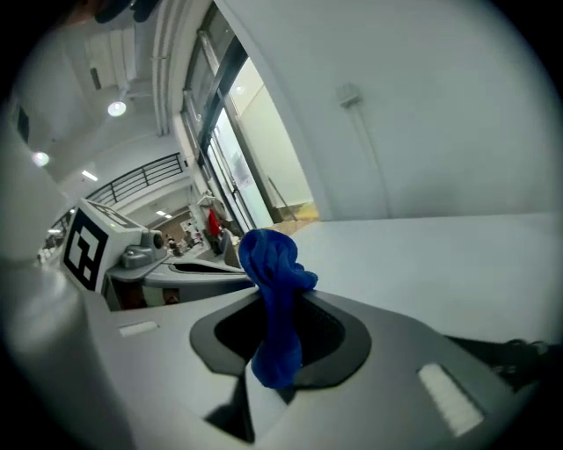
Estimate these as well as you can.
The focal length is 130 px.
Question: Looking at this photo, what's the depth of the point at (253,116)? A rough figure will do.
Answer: About 1144 mm.

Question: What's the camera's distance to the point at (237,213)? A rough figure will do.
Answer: About 2571 mm.

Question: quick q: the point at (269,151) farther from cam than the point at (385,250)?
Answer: Yes.

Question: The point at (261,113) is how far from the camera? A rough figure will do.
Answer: About 1064 mm.

